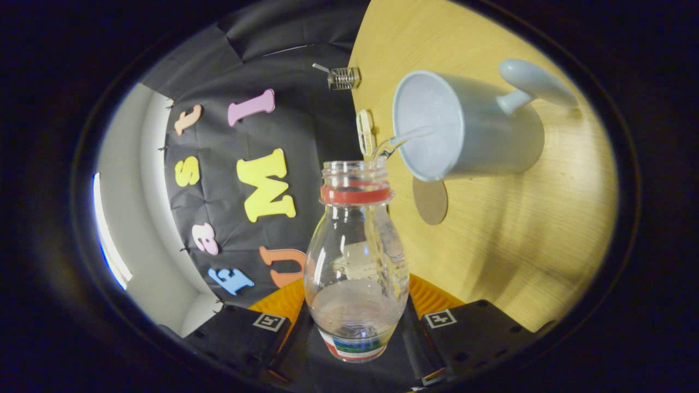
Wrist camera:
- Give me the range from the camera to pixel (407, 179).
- About 34.1 cm
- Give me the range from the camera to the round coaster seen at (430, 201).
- About 25.5 cm
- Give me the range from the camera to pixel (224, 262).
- About 86.2 cm
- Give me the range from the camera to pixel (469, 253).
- About 17.8 cm
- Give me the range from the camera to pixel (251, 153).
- About 72.5 cm
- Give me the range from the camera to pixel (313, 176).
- About 76.1 cm
